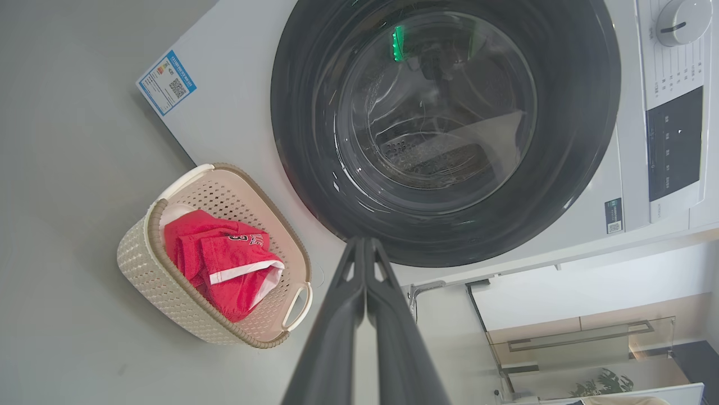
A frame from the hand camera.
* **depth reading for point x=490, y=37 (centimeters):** 32.4
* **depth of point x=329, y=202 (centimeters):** 43.0
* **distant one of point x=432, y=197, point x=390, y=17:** point x=432, y=197
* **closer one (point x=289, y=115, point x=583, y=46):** point x=583, y=46
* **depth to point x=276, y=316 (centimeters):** 43.4
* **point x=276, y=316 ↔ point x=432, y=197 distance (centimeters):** 31.2
